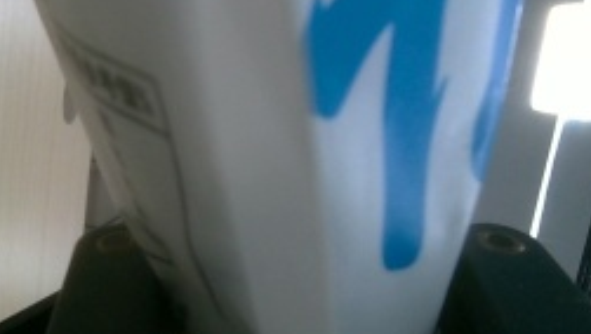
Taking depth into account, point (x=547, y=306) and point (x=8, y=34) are 297 mm apart.
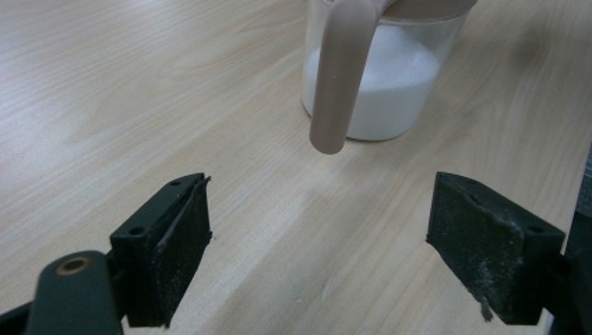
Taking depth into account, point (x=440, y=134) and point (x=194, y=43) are 199 mm apart.
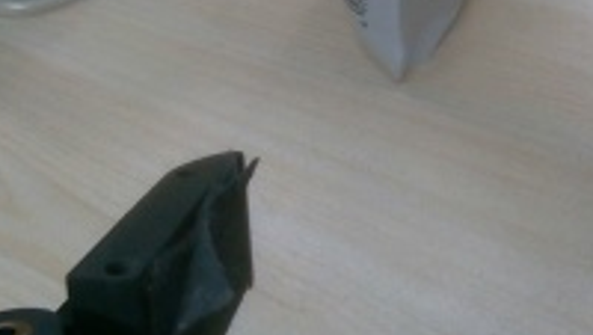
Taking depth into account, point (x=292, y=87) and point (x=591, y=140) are 90 mm apart.
